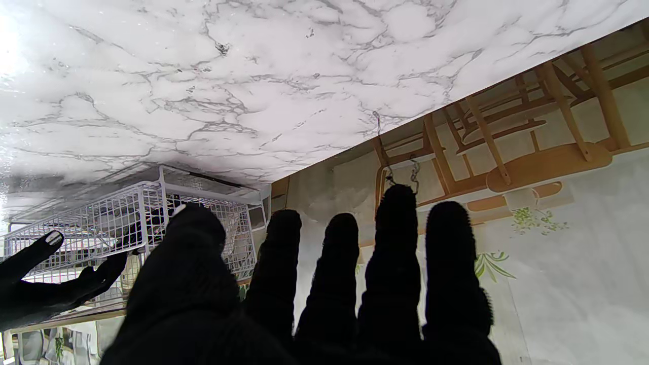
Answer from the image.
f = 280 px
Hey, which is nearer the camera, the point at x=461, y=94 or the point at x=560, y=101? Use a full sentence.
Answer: Of the point at x=461, y=94 and the point at x=560, y=101, the shallower in depth is the point at x=461, y=94.
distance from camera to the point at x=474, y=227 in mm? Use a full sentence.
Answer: The range from the camera to the point at x=474, y=227 is 532 millimetres.
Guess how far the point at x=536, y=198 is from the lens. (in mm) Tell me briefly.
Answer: The depth of the point at x=536, y=198 is 484 millimetres.
